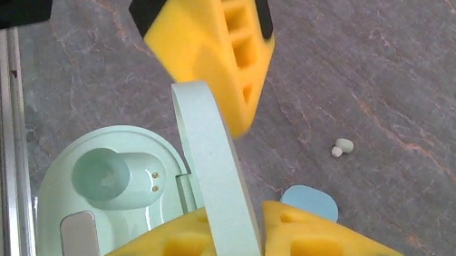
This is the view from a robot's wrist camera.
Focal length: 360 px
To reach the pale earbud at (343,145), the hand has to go right.
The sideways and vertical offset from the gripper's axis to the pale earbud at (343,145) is 10.5 cm right and 17.2 cm down.
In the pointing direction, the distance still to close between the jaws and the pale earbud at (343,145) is 27.2 cm.
